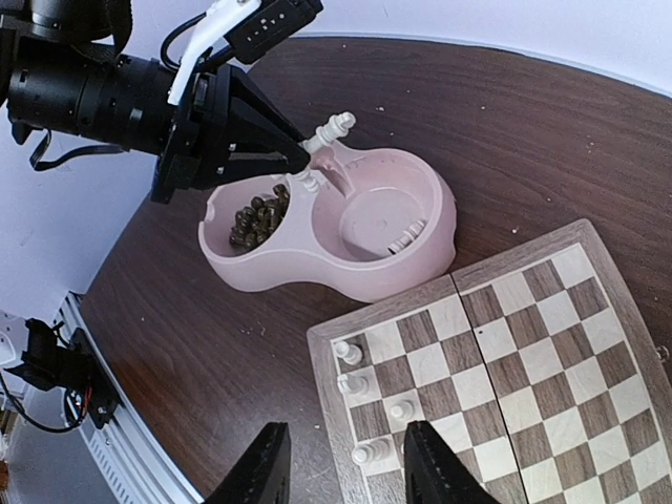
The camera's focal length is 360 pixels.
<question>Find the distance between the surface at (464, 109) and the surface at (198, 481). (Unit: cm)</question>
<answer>About 54.6 centimeters apart.</answer>
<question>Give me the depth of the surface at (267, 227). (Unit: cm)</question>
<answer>Maybe 40.6 centimeters.</answer>
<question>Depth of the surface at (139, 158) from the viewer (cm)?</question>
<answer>Around 59.2 centimeters.</answer>
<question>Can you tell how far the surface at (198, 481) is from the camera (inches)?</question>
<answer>The surface at (198, 481) sits about 12.5 inches away.</answer>
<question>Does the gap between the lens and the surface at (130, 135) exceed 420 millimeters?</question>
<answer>No</answer>
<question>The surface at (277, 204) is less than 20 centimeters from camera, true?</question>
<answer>No</answer>
